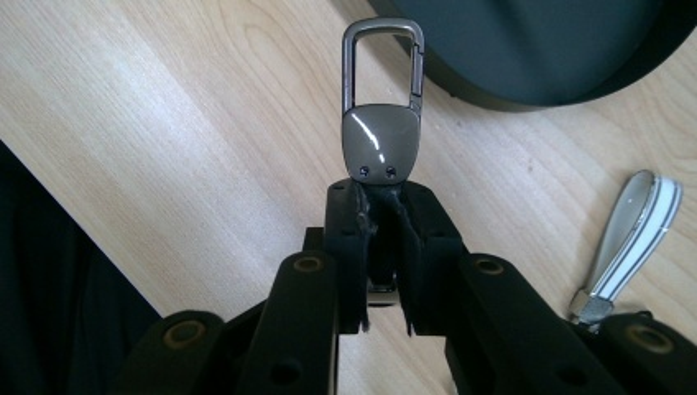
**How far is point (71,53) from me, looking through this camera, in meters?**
It's roughly 0.182 meters from the lens.

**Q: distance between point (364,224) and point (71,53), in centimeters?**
Roughly 19.2 centimeters.

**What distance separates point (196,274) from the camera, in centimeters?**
It's about 19.7 centimeters away.

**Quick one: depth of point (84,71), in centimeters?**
Point (84,71) sits about 18.3 centimeters away.

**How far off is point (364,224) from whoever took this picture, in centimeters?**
The depth is 8.5 centimeters.

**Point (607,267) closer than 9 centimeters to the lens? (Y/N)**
N

